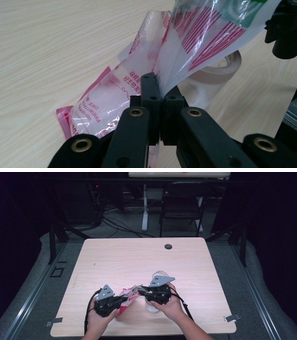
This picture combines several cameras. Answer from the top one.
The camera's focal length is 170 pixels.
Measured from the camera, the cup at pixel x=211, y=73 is 6.4 in away.
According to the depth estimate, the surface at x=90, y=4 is 15.4 in from the camera.
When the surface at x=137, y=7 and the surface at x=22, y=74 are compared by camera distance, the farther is the surface at x=137, y=7.
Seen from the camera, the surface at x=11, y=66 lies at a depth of 9.4 in.
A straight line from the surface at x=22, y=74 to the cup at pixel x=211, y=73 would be 9.9 in long.
